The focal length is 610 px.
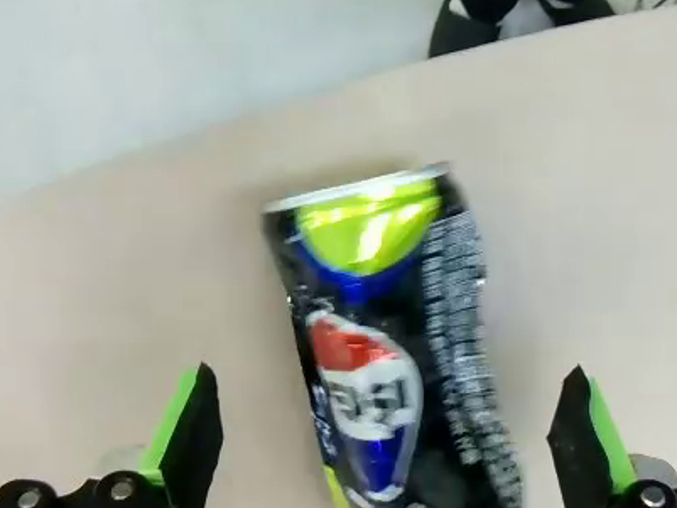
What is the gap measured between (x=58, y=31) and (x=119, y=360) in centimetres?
97.8

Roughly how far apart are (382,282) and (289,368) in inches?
2.01

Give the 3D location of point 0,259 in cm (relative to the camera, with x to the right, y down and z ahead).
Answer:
(-9.8, 0.1, 15.9)

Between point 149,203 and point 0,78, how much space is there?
1000 mm

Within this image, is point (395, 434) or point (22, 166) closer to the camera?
point (395, 434)

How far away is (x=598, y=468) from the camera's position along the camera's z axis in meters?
0.107

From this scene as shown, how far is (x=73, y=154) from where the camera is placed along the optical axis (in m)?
0.946

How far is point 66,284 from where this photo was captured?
16.0 cm

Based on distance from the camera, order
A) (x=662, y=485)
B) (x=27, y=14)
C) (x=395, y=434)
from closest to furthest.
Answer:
(x=662, y=485) < (x=395, y=434) < (x=27, y=14)

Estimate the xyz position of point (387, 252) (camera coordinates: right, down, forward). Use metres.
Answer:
(0.010, 0.000, 0.126)

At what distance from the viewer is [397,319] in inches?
4.97

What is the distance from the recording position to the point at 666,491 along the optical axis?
90 millimetres

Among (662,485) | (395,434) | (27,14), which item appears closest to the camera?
(662,485)

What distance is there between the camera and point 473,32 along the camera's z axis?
82.9 centimetres

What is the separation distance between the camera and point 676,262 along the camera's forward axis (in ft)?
0.498

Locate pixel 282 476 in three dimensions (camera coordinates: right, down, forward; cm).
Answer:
(-1.6, 6.3, 16.5)

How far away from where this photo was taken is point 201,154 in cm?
16.0

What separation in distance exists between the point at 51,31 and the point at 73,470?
99.0 centimetres

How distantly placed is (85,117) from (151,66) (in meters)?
0.140

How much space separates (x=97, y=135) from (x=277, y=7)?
36.3 cm

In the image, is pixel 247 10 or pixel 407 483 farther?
pixel 247 10

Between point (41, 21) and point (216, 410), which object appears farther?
point (41, 21)

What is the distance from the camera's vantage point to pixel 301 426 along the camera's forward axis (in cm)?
16.5
